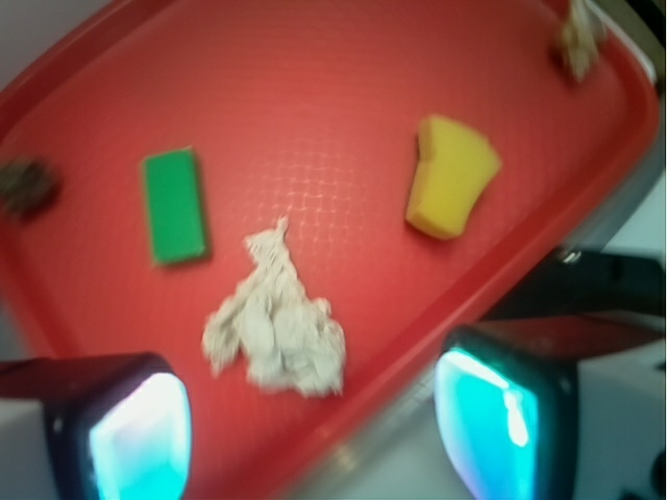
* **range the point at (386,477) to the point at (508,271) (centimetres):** 12.6
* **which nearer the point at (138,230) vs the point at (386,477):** point at (386,477)
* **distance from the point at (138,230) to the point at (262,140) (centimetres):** 9.4
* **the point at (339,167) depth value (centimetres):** 20.5
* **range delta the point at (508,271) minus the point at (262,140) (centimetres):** -3.4
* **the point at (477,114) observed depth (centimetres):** 20.7
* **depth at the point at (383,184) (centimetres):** 20.2
